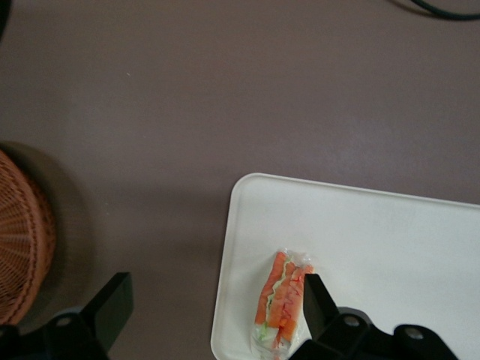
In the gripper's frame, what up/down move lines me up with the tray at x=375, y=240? 2.1in down
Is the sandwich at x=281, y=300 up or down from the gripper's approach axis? down
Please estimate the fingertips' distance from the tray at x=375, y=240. 10.8in
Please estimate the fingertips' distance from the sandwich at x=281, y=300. 8.3in
